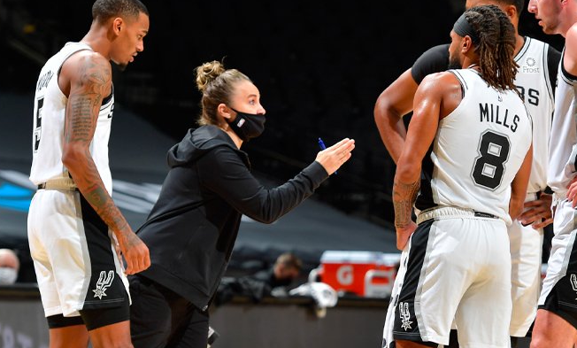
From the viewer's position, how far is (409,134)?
6941mm

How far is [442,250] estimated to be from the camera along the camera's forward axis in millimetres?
6793

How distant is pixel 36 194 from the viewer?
7586mm

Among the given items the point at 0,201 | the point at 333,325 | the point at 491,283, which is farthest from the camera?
the point at 0,201

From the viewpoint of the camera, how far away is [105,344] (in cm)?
715

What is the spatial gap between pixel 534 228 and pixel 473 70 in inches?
50.2

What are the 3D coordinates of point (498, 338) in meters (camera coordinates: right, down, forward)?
(0.79, 0.62, 6.86)

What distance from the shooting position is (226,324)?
40.4ft

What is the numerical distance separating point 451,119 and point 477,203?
0.33 metres

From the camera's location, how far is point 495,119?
6.91 meters

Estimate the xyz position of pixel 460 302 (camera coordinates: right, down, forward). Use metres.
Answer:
(0.66, 0.49, 6.94)

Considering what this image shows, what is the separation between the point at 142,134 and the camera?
31.0 meters

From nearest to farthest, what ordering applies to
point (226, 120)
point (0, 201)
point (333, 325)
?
point (226, 120) < point (333, 325) < point (0, 201)

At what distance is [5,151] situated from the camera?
96.8 feet

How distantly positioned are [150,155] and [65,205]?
2292cm

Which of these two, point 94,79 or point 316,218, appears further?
point 316,218

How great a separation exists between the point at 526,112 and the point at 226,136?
57.0 inches

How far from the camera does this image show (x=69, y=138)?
7.17 metres

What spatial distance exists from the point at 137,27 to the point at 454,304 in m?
1.99

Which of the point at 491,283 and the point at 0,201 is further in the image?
the point at 0,201

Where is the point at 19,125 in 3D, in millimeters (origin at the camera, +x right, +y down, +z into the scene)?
(-4553, -825, 30702)

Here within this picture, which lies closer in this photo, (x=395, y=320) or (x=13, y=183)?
(x=395, y=320)

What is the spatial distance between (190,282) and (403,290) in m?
1.06
